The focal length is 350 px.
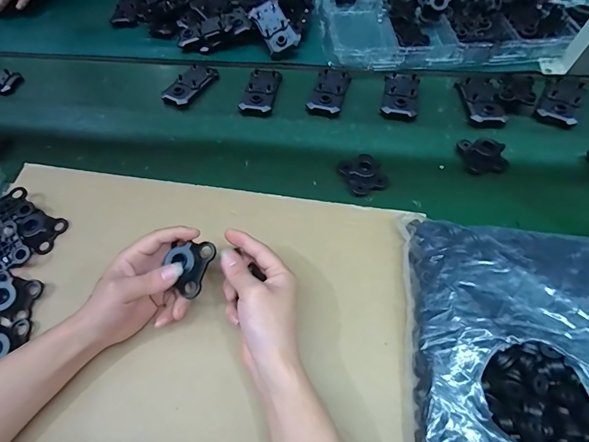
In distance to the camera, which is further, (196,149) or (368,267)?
(196,149)

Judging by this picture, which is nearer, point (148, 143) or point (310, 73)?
point (148, 143)

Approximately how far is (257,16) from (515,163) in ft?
1.600

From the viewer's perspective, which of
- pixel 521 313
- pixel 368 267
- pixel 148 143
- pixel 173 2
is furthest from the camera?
pixel 173 2

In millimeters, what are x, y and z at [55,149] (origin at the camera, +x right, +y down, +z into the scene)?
(-380, -113, 517)

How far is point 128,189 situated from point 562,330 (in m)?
0.490

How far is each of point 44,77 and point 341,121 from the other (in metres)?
0.559

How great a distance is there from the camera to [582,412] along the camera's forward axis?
1.055 feet

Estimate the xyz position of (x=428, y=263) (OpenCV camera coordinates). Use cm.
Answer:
(13.6, 4.3, 37.3)

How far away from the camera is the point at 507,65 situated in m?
0.626

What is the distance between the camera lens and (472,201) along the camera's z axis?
0.486 metres

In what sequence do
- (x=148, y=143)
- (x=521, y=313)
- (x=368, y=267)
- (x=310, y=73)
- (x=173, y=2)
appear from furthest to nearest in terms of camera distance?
1. (x=173, y=2)
2. (x=310, y=73)
3. (x=148, y=143)
4. (x=368, y=267)
5. (x=521, y=313)

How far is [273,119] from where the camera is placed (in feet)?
1.817

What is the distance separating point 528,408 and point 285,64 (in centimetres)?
57.7

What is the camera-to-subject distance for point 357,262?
41.4 cm

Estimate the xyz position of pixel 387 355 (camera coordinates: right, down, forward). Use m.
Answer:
(0.091, 0.135, 0.362)

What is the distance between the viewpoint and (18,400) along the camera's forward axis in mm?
289

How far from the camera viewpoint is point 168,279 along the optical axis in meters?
0.316

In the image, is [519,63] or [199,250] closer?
[199,250]

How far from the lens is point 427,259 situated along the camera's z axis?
1.232 ft

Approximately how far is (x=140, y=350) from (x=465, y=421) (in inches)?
12.09

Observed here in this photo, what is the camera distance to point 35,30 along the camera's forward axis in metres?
0.704

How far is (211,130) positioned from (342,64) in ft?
0.871
